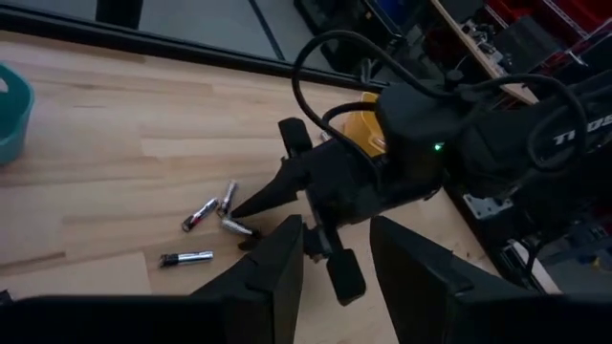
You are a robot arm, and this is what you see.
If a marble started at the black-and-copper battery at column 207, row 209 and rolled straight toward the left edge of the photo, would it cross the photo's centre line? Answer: no
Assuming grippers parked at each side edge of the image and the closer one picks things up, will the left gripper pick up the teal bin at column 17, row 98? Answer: yes
